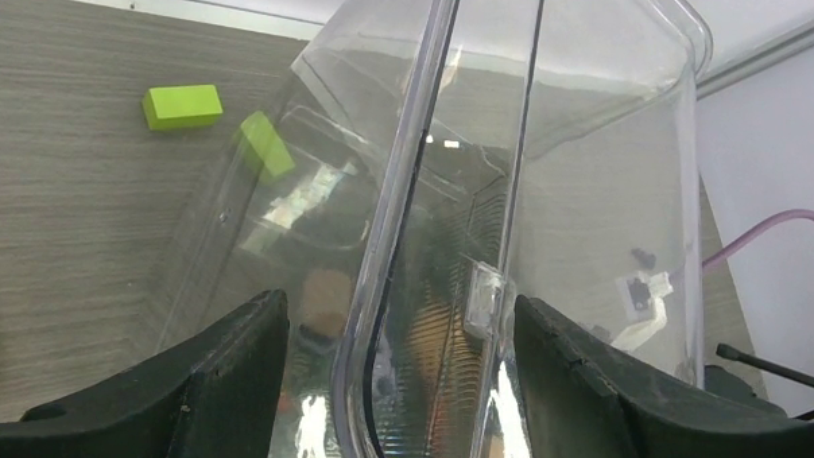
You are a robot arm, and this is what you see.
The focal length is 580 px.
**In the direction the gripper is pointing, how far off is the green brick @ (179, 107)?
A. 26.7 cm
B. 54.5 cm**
A

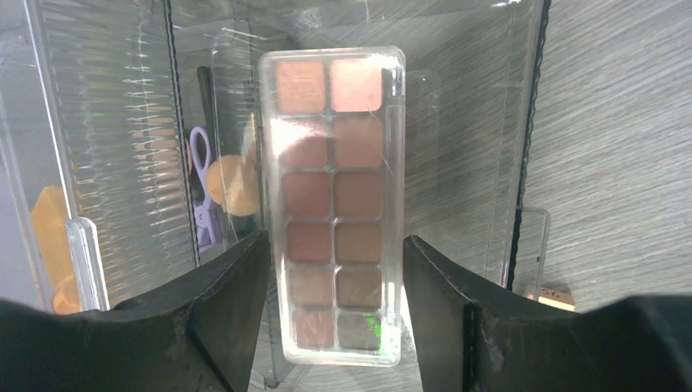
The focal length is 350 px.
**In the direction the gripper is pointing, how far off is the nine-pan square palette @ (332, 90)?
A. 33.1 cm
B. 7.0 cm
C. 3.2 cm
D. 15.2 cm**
C

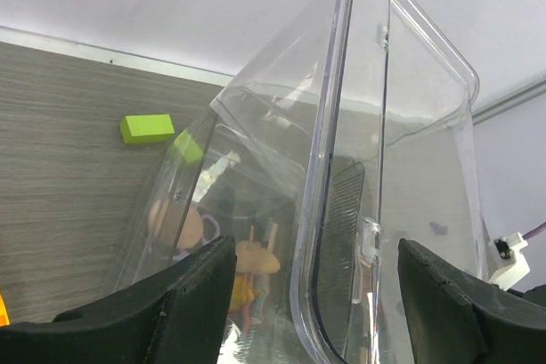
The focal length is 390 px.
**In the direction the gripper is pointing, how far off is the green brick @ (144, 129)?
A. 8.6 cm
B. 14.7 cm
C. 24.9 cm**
C

